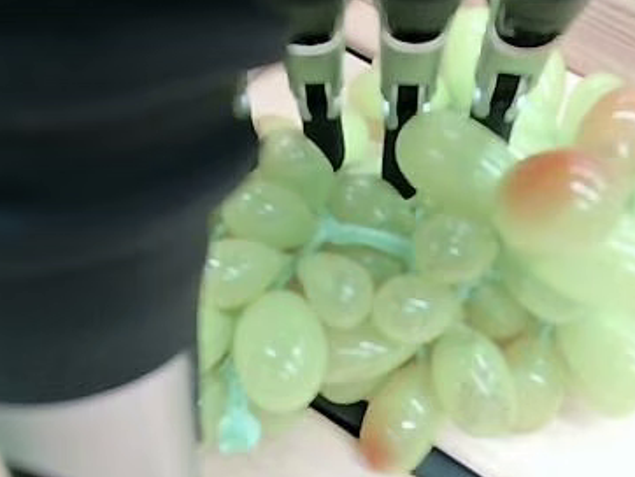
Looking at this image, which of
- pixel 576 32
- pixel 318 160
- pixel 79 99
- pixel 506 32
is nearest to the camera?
pixel 79 99

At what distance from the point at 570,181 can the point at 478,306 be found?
0.049 m

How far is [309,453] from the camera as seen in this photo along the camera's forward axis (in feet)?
0.550

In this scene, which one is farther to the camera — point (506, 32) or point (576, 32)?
point (576, 32)

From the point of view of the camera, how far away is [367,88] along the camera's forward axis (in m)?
0.197

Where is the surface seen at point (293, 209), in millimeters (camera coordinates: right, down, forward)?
(-6, -8, 156)

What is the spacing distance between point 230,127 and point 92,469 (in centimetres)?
4.1

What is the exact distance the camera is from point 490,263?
0.141m

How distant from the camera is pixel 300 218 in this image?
15.6 centimetres

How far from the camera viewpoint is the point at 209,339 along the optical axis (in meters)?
0.147

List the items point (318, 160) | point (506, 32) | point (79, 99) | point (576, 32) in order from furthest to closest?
point (576, 32) → point (318, 160) → point (506, 32) → point (79, 99)

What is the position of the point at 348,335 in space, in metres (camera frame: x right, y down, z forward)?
(0.008, 0.026, 0.143)

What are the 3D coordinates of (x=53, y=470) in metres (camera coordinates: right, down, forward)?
(-0.030, 0.026, 0.061)

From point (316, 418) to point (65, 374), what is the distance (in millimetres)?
126

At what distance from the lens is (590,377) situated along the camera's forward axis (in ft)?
0.524

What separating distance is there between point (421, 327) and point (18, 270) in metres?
0.104

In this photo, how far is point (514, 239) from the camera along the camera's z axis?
129 mm

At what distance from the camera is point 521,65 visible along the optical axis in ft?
0.432

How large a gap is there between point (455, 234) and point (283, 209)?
0.156 ft

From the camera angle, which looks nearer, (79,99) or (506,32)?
(79,99)

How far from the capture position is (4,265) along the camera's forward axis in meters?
0.050

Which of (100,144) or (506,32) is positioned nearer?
(100,144)

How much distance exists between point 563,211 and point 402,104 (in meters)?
0.055
